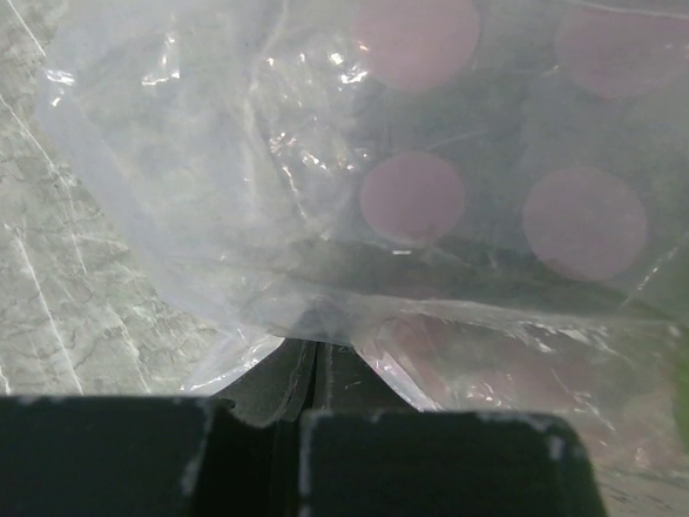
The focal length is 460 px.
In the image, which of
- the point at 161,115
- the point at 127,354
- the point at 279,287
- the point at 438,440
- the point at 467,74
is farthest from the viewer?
the point at 127,354

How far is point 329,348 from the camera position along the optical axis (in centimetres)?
10.8

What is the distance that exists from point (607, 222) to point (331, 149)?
7.3 cm

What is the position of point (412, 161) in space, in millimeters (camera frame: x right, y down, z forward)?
(17, -24, 116)

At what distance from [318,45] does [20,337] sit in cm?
18.6

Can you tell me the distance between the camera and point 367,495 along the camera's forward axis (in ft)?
0.097

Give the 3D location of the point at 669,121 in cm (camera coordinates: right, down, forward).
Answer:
(7.3, -3.1, 10.2)

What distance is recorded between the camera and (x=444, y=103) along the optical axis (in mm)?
107

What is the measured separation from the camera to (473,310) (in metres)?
0.142

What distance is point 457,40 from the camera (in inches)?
3.89

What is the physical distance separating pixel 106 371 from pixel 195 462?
19.5cm

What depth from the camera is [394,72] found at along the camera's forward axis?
0.105 meters

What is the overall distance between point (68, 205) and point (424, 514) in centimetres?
15.6

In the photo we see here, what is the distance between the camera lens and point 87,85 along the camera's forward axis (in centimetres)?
12.2

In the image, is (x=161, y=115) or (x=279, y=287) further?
(x=279, y=287)

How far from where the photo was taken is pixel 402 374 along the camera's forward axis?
0.164 metres

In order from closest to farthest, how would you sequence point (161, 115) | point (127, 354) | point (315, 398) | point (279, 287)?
point (315, 398) < point (161, 115) < point (279, 287) < point (127, 354)

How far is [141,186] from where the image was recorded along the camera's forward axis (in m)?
0.137

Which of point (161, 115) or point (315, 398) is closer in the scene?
point (315, 398)

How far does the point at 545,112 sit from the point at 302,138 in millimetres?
58

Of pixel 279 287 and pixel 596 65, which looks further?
pixel 279 287

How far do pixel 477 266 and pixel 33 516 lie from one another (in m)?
0.118

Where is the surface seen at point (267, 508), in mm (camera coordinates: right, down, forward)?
(-10, 32, 57)
